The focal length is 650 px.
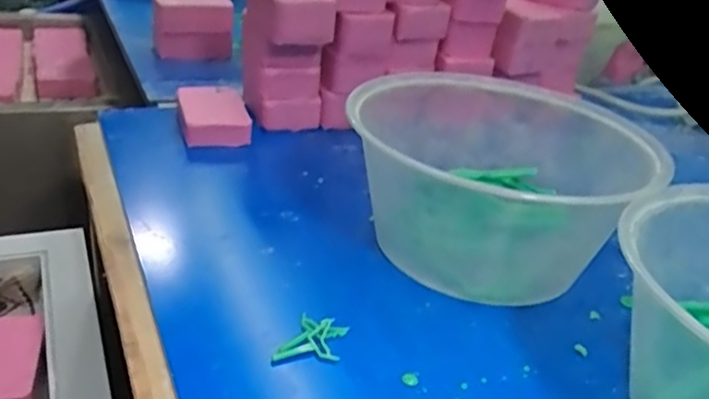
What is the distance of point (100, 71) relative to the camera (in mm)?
886

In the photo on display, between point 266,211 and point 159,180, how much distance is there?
0.244 feet

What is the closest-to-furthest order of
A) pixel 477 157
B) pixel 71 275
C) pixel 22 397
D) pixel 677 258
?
pixel 677 258
pixel 477 157
pixel 22 397
pixel 71 275

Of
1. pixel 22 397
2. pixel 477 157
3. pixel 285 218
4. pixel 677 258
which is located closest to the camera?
pixel 677 258

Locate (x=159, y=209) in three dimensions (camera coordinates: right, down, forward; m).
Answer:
(-0.112, 0.006, 0.373)

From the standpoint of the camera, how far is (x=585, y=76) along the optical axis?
0.704m

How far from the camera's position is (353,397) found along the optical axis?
0.262 m

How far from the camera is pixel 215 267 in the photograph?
327 mm

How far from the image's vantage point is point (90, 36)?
0.943 m

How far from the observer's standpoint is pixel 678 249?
0.305 m

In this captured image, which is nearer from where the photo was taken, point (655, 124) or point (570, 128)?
point (570, 128)

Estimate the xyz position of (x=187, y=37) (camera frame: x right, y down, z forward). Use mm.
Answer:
(-161, -156, 625)

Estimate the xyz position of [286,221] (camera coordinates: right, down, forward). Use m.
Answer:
(-0.040, 0.013, 0.380)

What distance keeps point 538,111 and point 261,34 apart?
196 millimetres

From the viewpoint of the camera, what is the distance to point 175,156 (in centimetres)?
43.4

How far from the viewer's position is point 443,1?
496 mm

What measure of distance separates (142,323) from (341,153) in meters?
0.224

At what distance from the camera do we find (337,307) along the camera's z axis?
31.2cm

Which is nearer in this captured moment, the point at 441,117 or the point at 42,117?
the point at 441,117

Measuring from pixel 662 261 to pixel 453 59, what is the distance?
26.8 cm

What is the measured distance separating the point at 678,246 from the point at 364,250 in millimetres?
159

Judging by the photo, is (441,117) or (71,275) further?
(71,275)

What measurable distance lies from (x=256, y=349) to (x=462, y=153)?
20.7 cm
